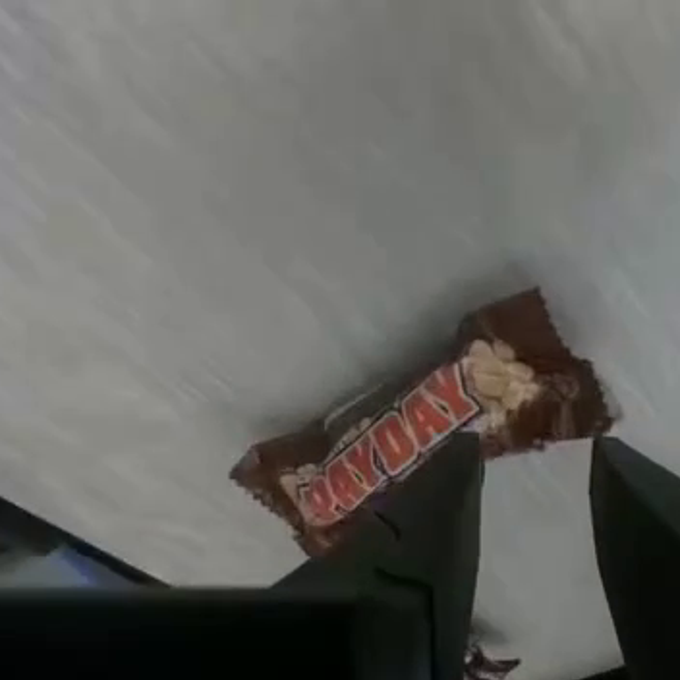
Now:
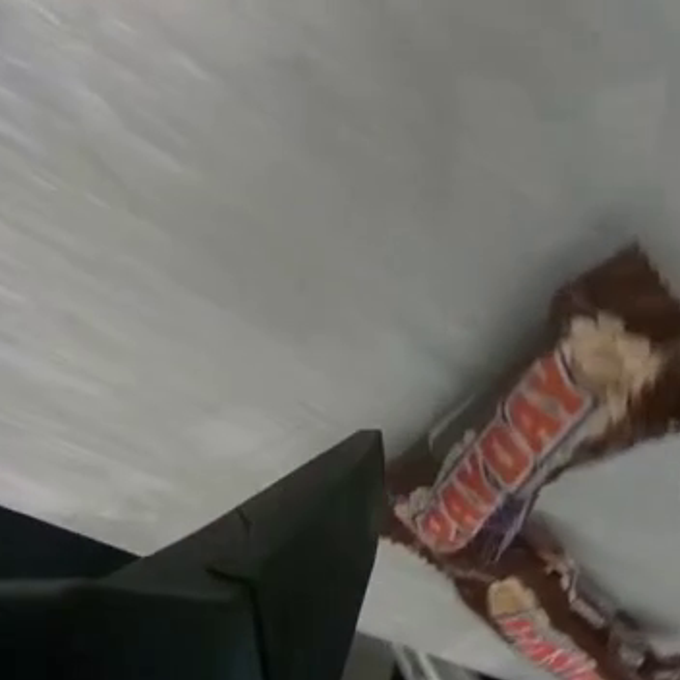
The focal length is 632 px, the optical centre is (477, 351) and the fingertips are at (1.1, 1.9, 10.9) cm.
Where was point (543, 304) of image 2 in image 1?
[450, 323]
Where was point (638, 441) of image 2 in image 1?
[508, 449]
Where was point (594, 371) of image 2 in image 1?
[484, 386]
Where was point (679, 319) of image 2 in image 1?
[558, 357]
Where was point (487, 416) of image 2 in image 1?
[385, 407]
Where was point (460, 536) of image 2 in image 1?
[339, 510]
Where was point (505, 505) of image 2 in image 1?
[384, 487]
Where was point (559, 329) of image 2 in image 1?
[461, 345]
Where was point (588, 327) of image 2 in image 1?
[485, 349]
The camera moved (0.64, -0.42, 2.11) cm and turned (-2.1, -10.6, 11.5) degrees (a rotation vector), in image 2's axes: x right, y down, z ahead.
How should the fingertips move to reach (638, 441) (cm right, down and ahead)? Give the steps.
Same point in image 1: (508, 449)
Lens distortion: small
Without the rotation = (508, 449) rotated by (2.1, 10.6, -11.5) degrees = (644, 408)
Disparity in y = 408 − 441 = -33 px
Pixels from centre = 408 − 351 = 57 px
Depth = (focal length × move down − pixels from centre × move ahead) / disparity = (632 × (-0.42) − 57 × 2.11) / (-33) = (-265.44 − 120.27) / (-33) = -385.71 / (-33) = 11.7 cm
Right of the camera = (x − centre x) × depth / focal length = (638 − 477) × 11.7 / 632 = 3.0 cm
Down from the camera = (y − centre y) × depth / focal length = (441 − 351) × 11.7 / 632 = 1.7 cm
From the fingertips = (right, down, depth) − fingertips = (3.0, 1.7, 11.7) − (1.1, 1.9, 10.9) = (1.9, -0.2, 0.8) cm
Between the fingers? maybe
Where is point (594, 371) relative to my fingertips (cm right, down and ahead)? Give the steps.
Same point in image 1: (484, 386)
Lens distortion: small
Without the rotation = (484, 386) rotated by (2.1, 10.6, -11.5) degrees = (606, 349)
Disparity in y = 349 − 371 = -22 px
Pixels from centre = 349 − 351 = -2 px
Depth = (focal length × move down − pixels from centre × move ahead) / disparity = (632 × (-0.42) − (-2) × 2.11) / (-22) = (-265.44 − (-4.22)) / (-22) = -261.22 / (-22) = 11.9 cm
Right of the camera = (x − centre x) × depth / focal length = (594 − 477) × 11.9 / 632 = 2.2 cm
Down from the camera = (y − centre y) × depth / focal length = (371 − 351) × 11.9 / 632 = 0.4 cm
From the fingertips = (right, down, depth) − fingertips = (2.2, 0.4, 11.9) − (1.1, 1.9, 10.9) = (1.1, -1.5, 1.0) cm
Between the fingers? maybe
